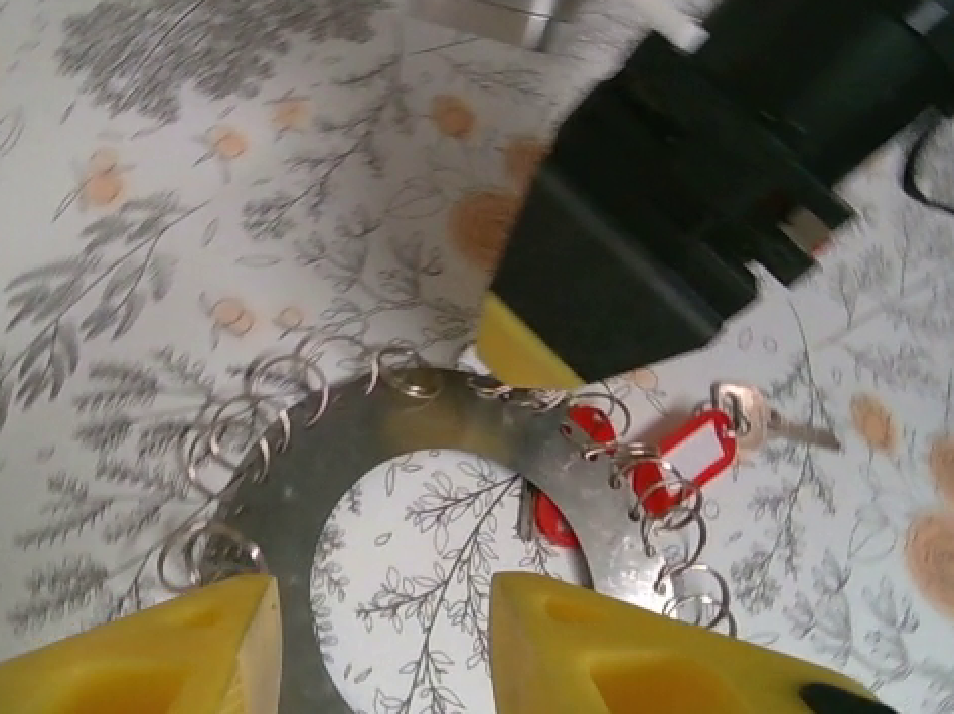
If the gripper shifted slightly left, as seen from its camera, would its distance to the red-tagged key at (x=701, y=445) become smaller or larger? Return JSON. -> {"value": "larger"}
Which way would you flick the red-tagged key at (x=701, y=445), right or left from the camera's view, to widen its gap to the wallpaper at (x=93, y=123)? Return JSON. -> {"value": "right"}
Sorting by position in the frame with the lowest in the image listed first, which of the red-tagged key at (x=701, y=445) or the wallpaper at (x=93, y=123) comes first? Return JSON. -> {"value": "the red-tagged key"}
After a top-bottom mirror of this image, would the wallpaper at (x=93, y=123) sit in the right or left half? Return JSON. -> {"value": "left"}
